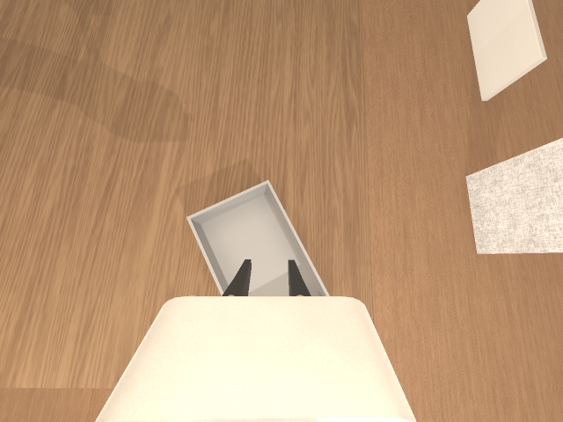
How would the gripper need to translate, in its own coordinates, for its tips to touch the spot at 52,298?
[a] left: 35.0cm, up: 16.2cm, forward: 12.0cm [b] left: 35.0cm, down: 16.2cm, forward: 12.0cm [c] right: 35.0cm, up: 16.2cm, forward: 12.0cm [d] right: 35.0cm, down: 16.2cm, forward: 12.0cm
b
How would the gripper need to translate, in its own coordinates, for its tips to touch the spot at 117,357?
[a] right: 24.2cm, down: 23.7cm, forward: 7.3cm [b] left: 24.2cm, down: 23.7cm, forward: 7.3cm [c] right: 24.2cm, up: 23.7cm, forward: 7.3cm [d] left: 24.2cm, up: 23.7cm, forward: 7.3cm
b
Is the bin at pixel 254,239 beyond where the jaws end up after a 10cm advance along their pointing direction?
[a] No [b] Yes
b
